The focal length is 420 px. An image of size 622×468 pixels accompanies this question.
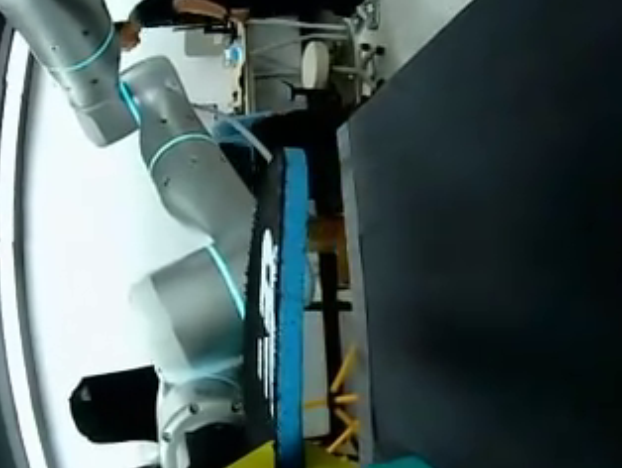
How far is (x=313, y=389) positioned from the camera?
320.3 cm

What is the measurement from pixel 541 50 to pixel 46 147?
11.279ft

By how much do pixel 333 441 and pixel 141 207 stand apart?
2.399 m

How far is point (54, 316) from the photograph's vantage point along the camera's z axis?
8.990 ft

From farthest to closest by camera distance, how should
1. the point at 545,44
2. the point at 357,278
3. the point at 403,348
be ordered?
1. the point at 357,278
2. the point at 403,348
3. the point at 545,44

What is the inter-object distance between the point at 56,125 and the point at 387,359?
3.231m

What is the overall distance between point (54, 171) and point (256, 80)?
172.3 centimetres

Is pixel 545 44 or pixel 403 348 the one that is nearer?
pixel 545 44

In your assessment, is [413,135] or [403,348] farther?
[403,348]

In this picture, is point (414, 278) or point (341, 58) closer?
point (414, 278)

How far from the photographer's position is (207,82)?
3.200 m

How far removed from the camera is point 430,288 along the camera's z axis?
0.628m

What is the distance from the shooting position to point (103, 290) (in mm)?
2849

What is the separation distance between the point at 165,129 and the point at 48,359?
3.094m

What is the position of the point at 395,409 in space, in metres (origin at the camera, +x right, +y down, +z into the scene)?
(0.166, 0.334, 0.745)

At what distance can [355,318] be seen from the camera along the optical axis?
940 millimetres

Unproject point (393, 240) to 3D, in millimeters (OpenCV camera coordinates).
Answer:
(148, 11, 744)

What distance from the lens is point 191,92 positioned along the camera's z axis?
317.1 cm

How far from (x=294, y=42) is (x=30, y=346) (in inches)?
122.86

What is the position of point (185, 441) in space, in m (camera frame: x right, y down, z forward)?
(-0.093, 0.151, 0.271)

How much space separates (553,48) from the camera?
1.158ft

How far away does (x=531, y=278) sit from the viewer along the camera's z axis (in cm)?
41.7

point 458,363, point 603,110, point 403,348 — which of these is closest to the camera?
point 603,110
